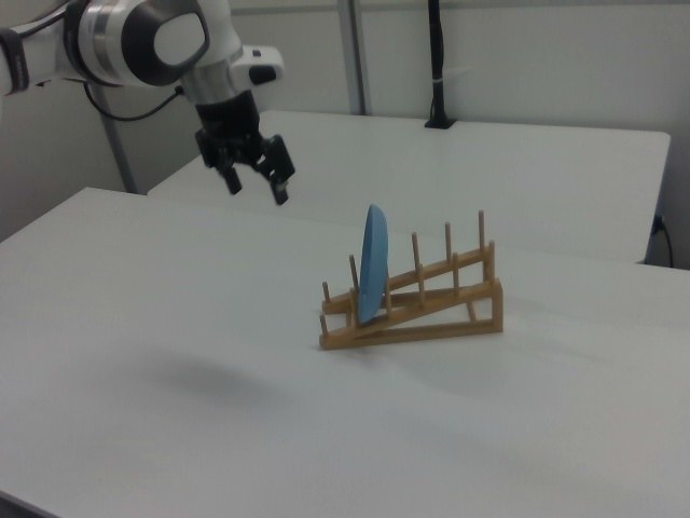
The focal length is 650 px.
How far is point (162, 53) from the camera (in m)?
0.69
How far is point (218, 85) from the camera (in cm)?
79.6
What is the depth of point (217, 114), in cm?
82.6
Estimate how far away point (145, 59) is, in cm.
69.0
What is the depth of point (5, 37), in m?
0.68
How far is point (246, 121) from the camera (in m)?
0.84
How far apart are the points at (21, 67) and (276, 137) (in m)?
0.30
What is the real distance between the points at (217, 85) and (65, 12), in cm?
18.2
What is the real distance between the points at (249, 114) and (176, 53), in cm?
15.3
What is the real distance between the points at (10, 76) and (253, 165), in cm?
30.6
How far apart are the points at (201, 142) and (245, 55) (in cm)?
16.3
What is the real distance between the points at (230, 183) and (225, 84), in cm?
18.9
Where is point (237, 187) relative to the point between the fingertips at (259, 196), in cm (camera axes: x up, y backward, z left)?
1.7, -2.3, 3.5
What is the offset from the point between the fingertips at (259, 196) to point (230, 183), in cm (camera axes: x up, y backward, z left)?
2.0, -0.9, 4.4
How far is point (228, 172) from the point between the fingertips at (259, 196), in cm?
5.8
